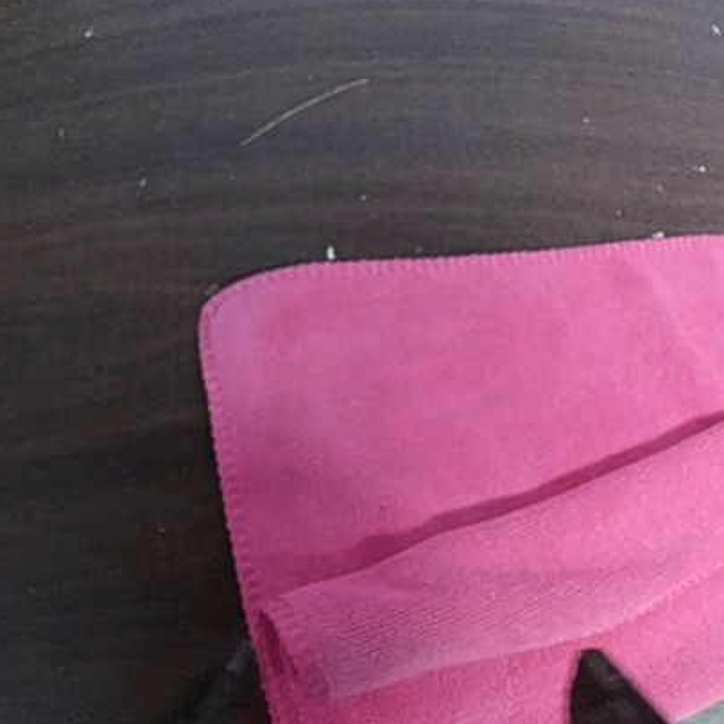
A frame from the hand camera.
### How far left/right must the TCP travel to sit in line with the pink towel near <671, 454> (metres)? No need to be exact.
Relative to the jaws, the side-to-side position of the pink towel near <671, 454> is 0.08 metres right.

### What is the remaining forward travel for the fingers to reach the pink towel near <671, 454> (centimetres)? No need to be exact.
Looking down the gripper's axis, the fingertips are behind the pink towel near <671, 454> by 9 centimetres.

